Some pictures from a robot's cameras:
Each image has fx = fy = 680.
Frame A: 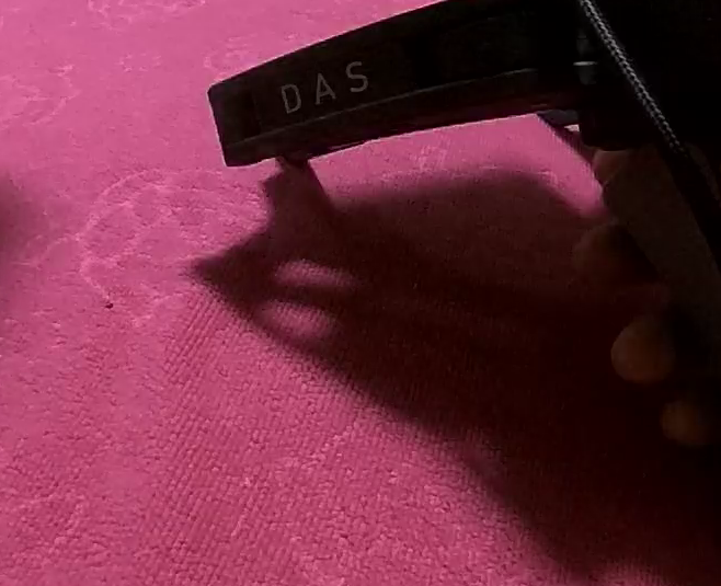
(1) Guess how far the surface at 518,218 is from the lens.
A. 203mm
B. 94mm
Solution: A
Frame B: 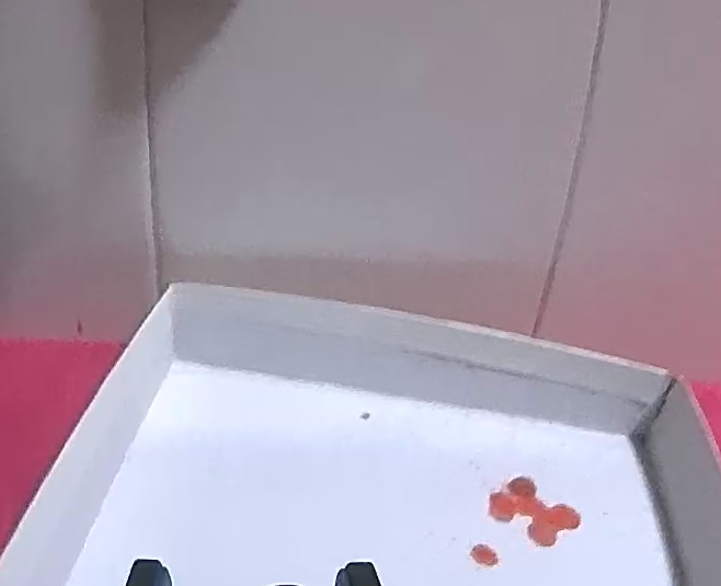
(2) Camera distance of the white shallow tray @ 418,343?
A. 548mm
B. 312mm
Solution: B
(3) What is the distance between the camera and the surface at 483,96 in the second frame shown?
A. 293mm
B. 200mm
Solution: A
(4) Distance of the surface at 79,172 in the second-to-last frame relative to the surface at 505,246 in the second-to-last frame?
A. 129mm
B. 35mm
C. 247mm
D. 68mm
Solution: A
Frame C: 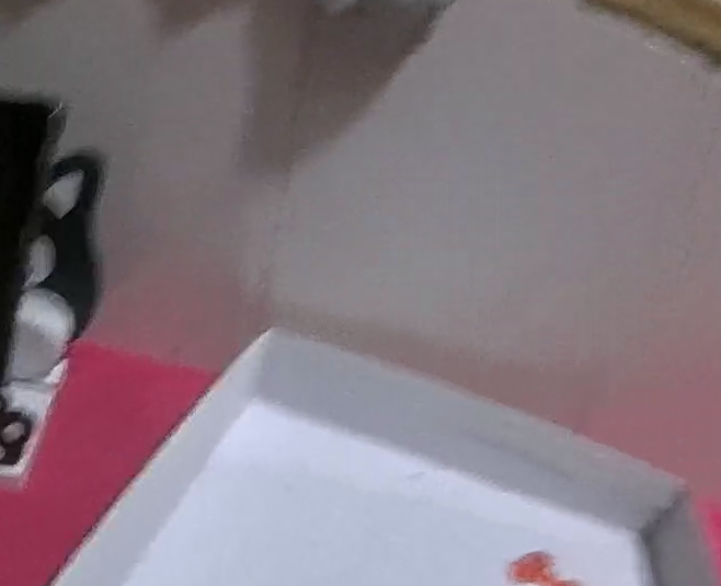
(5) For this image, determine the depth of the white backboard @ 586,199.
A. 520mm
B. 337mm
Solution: B
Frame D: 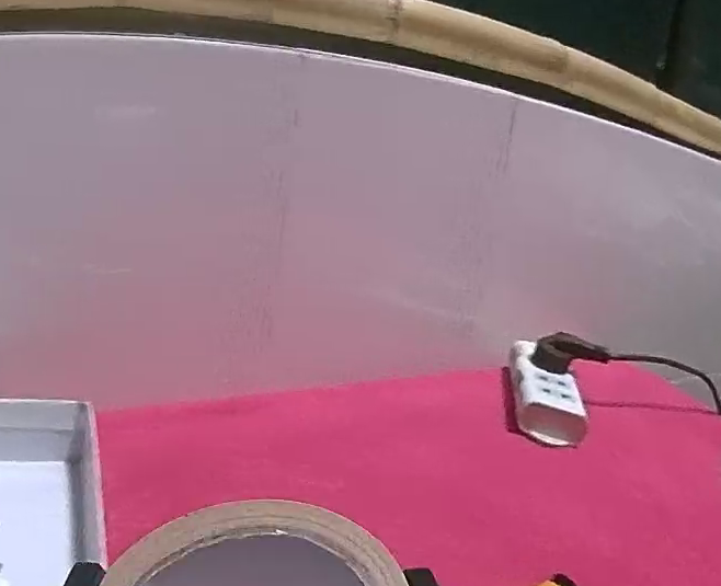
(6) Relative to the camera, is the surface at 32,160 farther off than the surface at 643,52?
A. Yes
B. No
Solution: B
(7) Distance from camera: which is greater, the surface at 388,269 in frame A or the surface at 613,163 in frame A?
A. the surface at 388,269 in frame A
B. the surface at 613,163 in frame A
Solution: A
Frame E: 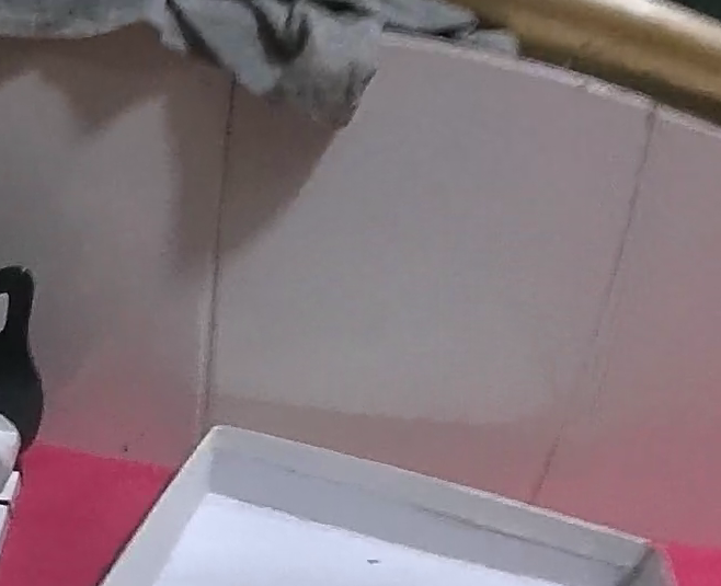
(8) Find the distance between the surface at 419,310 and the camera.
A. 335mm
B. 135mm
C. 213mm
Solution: A
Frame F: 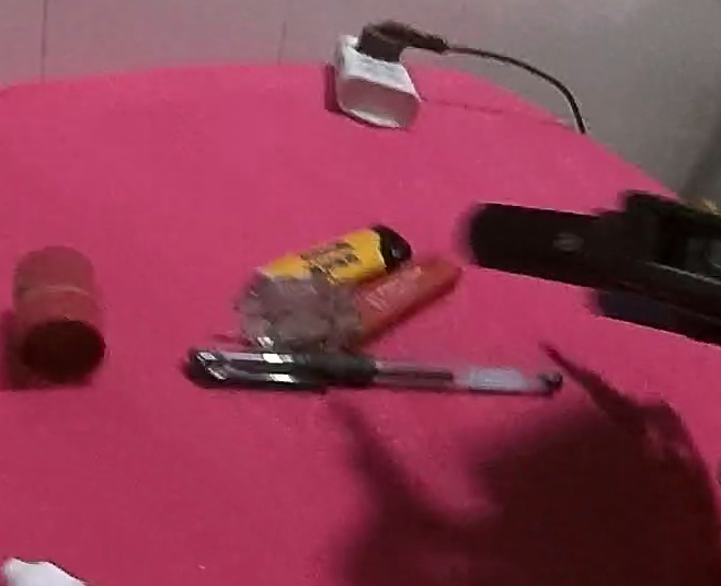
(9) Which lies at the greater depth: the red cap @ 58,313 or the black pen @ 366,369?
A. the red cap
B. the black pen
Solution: B
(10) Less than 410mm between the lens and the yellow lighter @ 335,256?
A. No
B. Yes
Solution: B
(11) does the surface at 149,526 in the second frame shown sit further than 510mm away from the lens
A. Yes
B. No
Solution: B
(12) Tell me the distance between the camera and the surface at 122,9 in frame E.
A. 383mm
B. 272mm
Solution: B
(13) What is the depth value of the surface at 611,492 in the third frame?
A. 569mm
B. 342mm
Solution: B
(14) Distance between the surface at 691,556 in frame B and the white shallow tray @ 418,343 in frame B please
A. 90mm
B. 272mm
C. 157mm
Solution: C
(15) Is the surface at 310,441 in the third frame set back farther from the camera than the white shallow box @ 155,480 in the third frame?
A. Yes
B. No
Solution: A
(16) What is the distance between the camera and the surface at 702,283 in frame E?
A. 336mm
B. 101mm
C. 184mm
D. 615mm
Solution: A
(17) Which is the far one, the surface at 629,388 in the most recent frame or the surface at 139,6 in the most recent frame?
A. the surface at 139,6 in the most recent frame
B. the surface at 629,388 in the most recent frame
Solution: A
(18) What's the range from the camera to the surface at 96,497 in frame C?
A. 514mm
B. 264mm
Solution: B
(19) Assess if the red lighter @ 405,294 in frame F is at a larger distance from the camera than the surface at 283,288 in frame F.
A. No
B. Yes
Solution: B
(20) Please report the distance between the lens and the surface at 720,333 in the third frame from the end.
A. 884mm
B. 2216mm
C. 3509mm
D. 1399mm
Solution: A
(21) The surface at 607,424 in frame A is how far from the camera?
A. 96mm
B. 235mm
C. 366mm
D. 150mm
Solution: D
